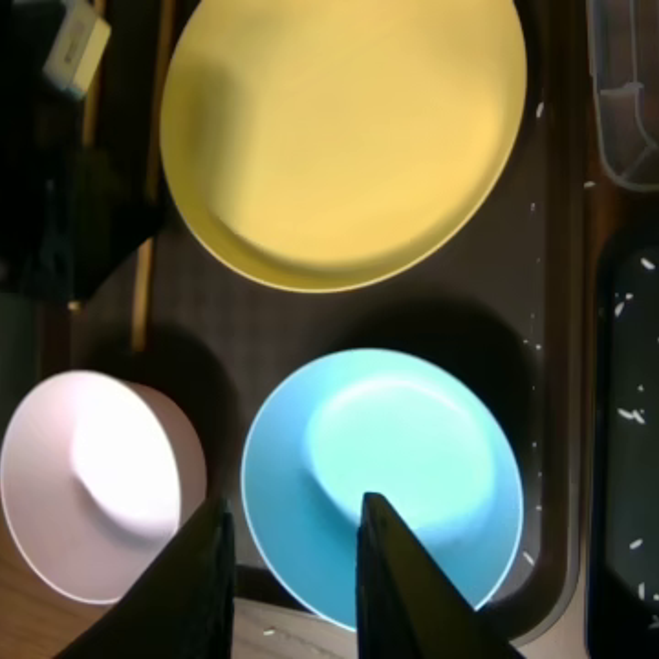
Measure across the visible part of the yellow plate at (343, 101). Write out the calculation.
True size ≈ 17.9 cm
Edges: (162, 145), (511, 145)
Size in pixels = 511 − 162 = 349 px
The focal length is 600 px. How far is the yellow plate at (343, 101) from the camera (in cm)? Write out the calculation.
Depth = focal length × true size / size in pixels = 600 × 17.9 / 349 = 30.8 cm
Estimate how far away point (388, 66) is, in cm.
29.2
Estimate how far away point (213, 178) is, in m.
0.326
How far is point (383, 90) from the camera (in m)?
0.293
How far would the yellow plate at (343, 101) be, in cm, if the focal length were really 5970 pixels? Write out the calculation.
Depth = focal length × true size / size in pixels = 5970 × 17.9 / 349 = 306.2 cm
